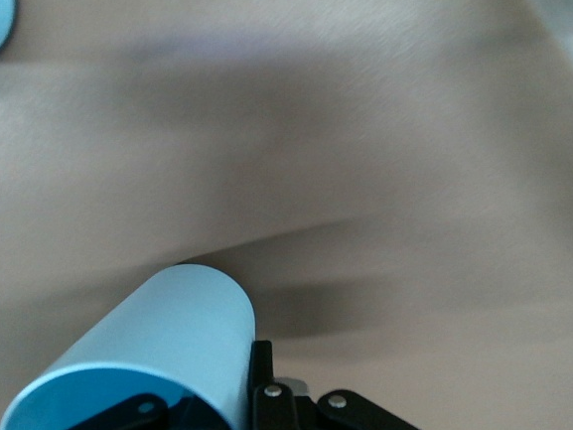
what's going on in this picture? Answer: a black gripper with metal screws is at a light blue cup, over a plain beige-grey surface with soft shadows.
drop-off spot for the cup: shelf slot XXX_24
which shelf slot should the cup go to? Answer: it should go to shelf slot XXX_24.
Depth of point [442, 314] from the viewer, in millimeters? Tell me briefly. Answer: The range from the camera to point [442, 314] is 185 mm.
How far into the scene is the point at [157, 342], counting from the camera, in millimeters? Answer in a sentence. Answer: From the lens, the point at [157, 342] is about 110 mm away.
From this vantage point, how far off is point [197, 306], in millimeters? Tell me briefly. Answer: The range from the camera to point [197, 306] is 137 mm.
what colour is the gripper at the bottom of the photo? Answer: it's black.
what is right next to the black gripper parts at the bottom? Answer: a light blue cup is right next to them.
